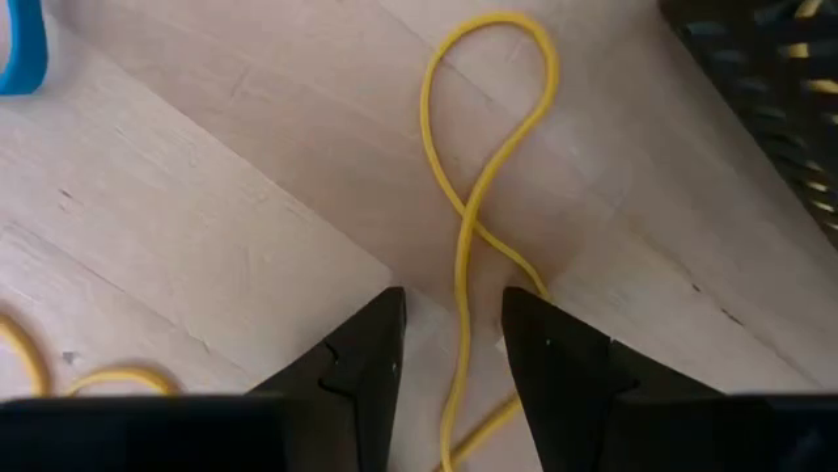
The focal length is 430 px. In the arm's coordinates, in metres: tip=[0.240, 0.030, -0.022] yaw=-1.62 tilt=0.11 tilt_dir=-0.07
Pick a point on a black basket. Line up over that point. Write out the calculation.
Black basket: at (761, 43)
Where the gripper would land: (458, 306)
Error right in the image ≈ 0.047 m
Error up in the image ≈ 0.058 m
Image right, in the arm's axes = (cos(yaw), sin(yaw)) = (cos(-1.62), sin(-1.62)) = (-0.049, -0.999)
Image up, in the arm's axes = (-sin(yaw), cos(yaw)) = (0.999, -0.049)
Move = error right · image right + error up · image up = 0.047 · (-0.049, -0.999) + 0.058 · (0.999, -0.049) = (0.056, -0.050) m
New position = tip + move = (0.240, 0.030) + (0.056, -0.050) = (0.296, -0.020) m
Distance to move = √(0.056² + (-0.050)²) = 0.075 m
Lined up to begin with (within 0.02 m)? 0.075 ≥ 0.02, so no
